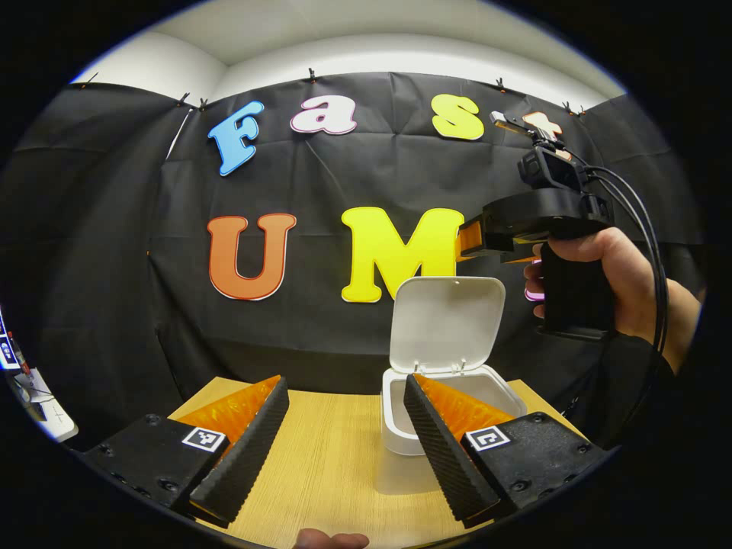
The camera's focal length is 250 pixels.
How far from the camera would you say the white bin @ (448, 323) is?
~14 inches
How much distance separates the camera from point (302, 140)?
~25 inches
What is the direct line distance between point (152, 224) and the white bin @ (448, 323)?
~37 inches
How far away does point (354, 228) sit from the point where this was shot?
~25 inches
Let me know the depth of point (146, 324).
~22 inches
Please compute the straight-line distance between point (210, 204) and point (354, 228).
~18 inches
